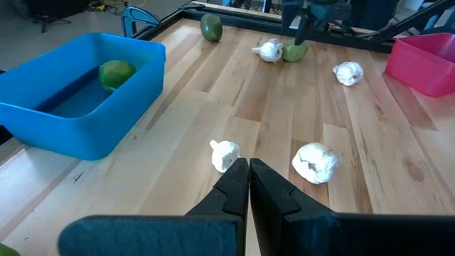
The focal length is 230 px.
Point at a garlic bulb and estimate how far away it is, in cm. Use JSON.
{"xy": [315, 161], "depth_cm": 23.2}
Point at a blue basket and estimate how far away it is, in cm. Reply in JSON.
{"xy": [72, 119], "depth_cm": 20.2}
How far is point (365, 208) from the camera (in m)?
0.235
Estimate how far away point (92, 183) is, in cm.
23.0
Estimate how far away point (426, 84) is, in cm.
41.4
